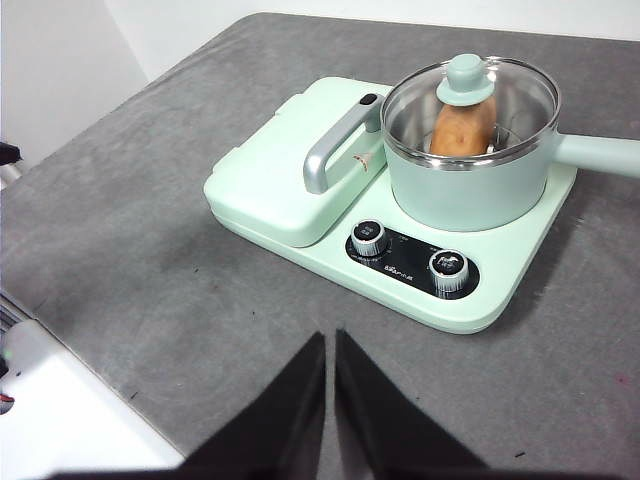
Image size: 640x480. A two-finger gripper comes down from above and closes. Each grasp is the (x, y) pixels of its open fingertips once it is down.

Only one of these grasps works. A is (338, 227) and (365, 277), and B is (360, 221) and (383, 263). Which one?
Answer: B

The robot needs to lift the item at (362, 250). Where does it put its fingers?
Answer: [[348, 225], [394, 260]]

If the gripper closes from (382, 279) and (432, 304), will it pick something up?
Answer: No

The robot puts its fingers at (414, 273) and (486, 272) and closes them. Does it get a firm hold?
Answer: Yes

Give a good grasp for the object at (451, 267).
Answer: [[418, 273], [481, 273]]

